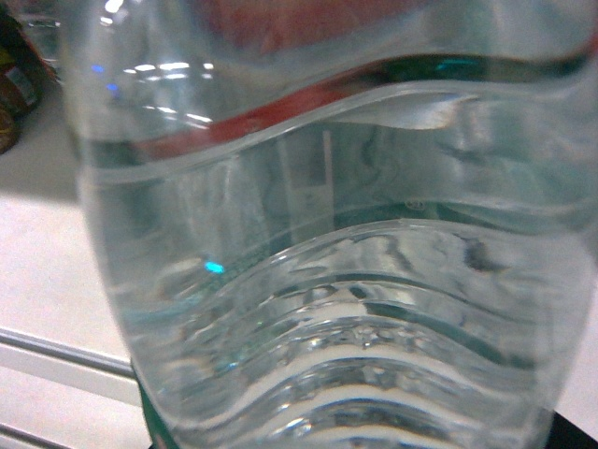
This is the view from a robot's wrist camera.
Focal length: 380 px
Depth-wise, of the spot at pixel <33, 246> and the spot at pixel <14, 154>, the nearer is the spot at pixel <33, 246>.
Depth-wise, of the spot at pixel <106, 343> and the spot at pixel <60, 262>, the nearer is the spot at pixel <106, 343>.
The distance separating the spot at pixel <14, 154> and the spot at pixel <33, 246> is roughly 0.146 meters.
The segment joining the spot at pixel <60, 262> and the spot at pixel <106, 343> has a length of 0.087 meters.
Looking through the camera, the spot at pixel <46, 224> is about 0.303 meters away.
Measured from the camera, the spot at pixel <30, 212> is 0.315 meters away.
